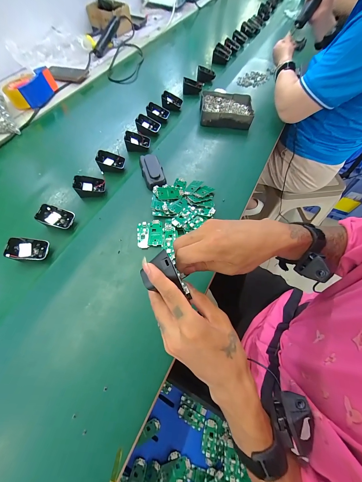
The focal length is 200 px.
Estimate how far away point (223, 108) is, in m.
0.612
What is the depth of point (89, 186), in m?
0.460
